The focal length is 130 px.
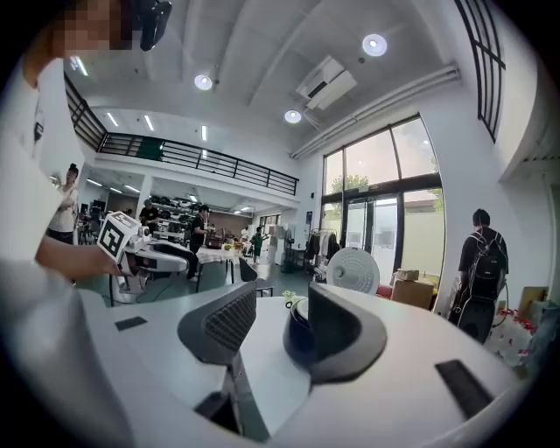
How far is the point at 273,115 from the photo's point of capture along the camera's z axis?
4439mm

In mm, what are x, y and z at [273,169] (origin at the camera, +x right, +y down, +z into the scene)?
(-281, -1922, 4996)

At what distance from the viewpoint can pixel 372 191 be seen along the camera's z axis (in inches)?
118.00

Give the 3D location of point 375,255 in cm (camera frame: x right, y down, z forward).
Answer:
(230.0, 91.2, 273.0)

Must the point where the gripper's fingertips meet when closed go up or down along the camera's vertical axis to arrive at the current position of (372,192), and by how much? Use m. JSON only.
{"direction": "up", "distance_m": 0.709}

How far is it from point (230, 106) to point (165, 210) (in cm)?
440.4

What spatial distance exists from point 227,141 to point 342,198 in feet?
14.62

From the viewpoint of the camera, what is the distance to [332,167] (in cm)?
444.4

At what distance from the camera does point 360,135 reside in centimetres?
334.2

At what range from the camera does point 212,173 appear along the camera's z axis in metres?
3.69

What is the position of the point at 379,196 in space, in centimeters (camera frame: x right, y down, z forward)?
(247.1, -54.7, 284.2)

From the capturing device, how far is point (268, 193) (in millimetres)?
4607

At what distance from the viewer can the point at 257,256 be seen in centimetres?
603.3

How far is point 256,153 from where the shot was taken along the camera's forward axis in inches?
187.07

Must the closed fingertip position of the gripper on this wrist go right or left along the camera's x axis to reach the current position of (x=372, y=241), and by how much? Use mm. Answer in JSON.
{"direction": "right", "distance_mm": 2279}

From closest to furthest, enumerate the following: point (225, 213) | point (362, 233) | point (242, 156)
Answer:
point (362, 233)
point (242, 156)
point (225, 213)

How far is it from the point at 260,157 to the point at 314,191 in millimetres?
2443

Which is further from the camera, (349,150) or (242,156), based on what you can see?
(242,156)

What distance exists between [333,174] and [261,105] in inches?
145.92

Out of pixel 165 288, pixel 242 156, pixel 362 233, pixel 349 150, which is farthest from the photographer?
pixel 242 156

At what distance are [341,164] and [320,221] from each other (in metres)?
2.11

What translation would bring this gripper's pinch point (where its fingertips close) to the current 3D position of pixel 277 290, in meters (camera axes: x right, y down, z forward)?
(-0.056, 1.565, 2.652)

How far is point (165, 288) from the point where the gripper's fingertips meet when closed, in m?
3.07

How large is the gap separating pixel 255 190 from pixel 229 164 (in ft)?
4.42

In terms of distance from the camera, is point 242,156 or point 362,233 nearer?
point 362,233

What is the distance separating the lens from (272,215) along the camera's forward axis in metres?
6.83

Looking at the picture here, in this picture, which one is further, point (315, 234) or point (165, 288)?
point (315, 234)
